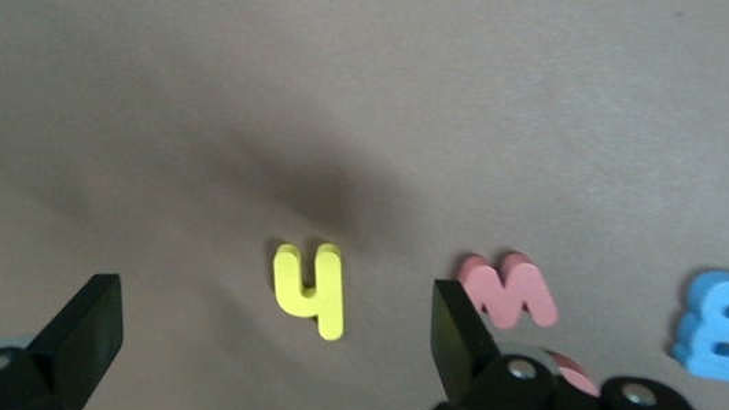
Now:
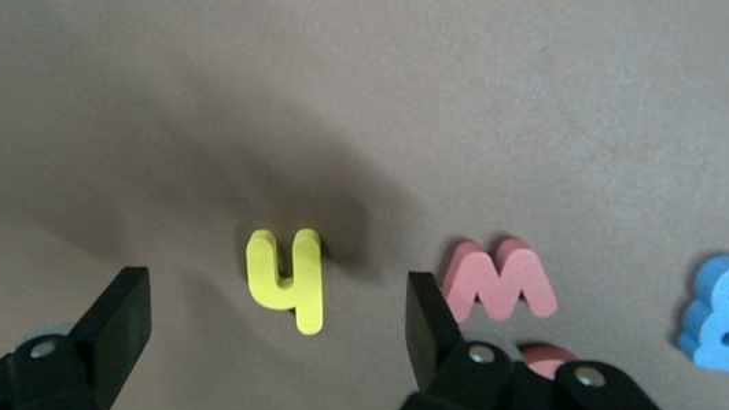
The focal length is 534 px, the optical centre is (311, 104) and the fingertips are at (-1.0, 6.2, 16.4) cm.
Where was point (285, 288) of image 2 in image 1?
[309, 297]
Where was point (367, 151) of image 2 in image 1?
[381, 172]
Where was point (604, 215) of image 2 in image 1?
[601, 233]
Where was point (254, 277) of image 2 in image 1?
[281, 287]
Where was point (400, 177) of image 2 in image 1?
[411, 197]
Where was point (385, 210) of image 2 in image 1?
[397, 226]
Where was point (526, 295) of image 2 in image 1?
[529, 306]
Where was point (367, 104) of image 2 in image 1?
[381, 130]
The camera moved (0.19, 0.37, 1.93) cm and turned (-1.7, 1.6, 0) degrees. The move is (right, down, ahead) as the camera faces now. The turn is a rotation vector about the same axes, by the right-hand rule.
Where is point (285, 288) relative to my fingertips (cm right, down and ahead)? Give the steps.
Match in image 1: (309, 297)
Lens distortion: small
Without the rotation = (309, 297) rotated by (1.7, -1.6, 0) degrees = (294, 279)
Parallax in x = 294 - 285 = 9 px, too small to triangulate
Depth ≈ 16.8 cm
Right of the camera = (x - centre x) * depth / focal length = (285 - 311) * 16.8 / 534 = -0.8 cm
Down from the camera = (y - centre y) * depth / focal length = (288 - 104) * 16.8 / 534 = 5.8 cm
Offset = (right, down, depth) - fingertips = (-0.8, 5.8, 16.8) - (-1.0, 6.2, 16.4) = (0.2, -0.4, 0.4) cm
If I closed now, would that point be between the fingertips? yes
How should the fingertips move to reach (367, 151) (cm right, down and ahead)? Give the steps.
Match in image 1: (381, 172)
Lens distortion: small
Without the rotation = (381, 172) rotated by (1.7, -1.6, 0) degrees = (366, 156)
Parallax in y = 156 - 151 = 5 px, too small to triangulate
Depth ≈ 16.6 cm
Right of the camera = (x - centre x) * depth / focal length = (367 - 311) * 16.6 / 534 = 1.7 cm
Down from the camera = (y - centre y) * depth / focal length = (151 - 104) * 16.6 / 534 = 1.5 cm
Offset = (right, down, depth) - fingertips = (1.7, 1.5, 16.6) - (-1.0, 6.2, 16.4) = (2.7, -4.7, 0.2) cm
If I closed now, would that point be between the fingertips? no
